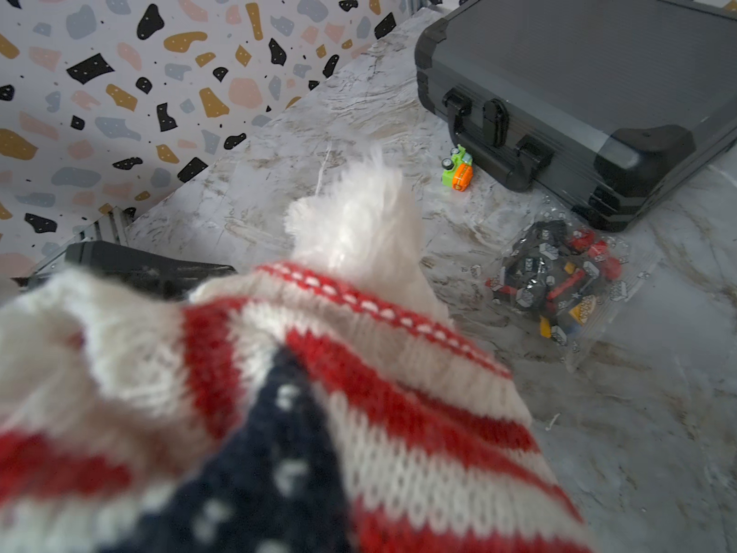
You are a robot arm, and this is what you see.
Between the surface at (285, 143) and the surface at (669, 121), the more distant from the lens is the surface at (285, 143).
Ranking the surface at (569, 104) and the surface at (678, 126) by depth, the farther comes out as the surface at (569, 104).
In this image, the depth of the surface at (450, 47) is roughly 0.38 meters.
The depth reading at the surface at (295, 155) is 0.52 meters.
